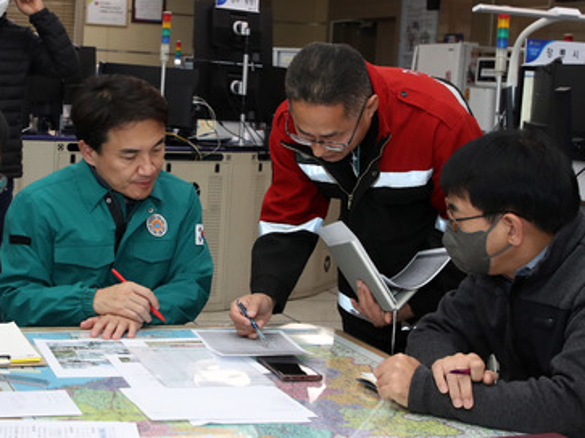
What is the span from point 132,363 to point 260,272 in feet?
2.14

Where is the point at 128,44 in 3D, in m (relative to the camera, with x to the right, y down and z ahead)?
(-2.06, -2.20, 12.14)

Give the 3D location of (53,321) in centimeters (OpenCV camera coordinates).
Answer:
(-53, 23, 217)

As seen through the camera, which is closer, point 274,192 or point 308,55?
point 308,55

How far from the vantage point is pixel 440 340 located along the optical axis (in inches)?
77.0

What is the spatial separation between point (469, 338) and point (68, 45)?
8.25ft

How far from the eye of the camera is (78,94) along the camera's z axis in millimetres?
2267

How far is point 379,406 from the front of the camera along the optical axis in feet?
5.65

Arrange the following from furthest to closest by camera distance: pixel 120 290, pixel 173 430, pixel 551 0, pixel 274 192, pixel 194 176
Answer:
pixel 551 0, pixel 194 176, pixel 274 192, pixel 120 290, pixel 173 430

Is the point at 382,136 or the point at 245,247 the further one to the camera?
the point at 245,247

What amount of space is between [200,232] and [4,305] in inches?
20.3

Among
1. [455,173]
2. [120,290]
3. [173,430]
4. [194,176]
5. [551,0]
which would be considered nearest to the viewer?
[173,430]

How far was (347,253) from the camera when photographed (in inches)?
79.7

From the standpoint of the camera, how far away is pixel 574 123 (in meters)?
4.29

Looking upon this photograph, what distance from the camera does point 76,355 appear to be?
6.17 ft

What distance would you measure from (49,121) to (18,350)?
4185mm

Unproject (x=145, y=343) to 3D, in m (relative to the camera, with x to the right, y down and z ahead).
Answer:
(-0.30, 0.26, 2.01)

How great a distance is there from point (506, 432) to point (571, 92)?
2.85 metres

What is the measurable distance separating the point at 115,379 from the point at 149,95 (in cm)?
78

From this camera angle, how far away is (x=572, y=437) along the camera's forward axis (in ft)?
5.47

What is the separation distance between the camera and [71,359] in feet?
6.05

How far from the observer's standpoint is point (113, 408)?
1.58 meters

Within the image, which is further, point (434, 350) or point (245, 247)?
point (245, 247)
